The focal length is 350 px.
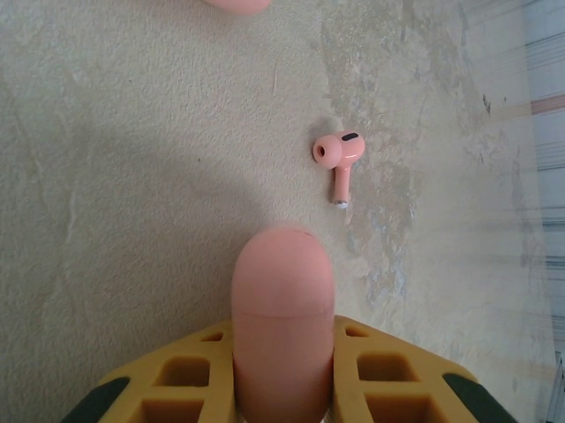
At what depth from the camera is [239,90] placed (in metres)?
0.12

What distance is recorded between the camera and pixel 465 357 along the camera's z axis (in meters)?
0.27

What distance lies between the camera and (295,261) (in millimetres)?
65

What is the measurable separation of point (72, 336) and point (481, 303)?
0.33 metres

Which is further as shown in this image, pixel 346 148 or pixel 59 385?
pixel 346 148

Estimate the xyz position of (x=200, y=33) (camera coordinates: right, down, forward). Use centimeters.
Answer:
(-2.5, -5.5, 10.8)

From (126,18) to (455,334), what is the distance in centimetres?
27.7

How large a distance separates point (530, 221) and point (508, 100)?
0.18m

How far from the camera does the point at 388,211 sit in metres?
0.19

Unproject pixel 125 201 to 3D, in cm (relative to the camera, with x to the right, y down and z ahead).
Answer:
(-3.9, -0.2, 8.8)

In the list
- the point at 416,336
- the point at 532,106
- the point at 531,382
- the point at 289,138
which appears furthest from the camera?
the point at 532,106

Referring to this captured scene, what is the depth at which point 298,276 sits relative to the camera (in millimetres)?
63

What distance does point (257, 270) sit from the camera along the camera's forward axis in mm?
64

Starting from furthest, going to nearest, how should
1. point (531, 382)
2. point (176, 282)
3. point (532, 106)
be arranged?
1. point (532, 106)
2. point (531, 382)
3. point (176, 282)

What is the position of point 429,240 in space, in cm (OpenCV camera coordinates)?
(10.1, 2.1, 22.9)

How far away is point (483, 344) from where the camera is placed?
0.30 metres

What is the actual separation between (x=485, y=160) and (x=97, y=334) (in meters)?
0.38

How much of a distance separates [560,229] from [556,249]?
39 mm

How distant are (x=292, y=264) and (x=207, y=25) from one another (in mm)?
87

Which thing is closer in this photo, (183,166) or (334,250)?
(183,166)

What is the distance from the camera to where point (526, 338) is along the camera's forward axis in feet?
1.44

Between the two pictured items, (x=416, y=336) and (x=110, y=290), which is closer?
(x=110, y=290)

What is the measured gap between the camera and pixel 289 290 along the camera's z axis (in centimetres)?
6.2
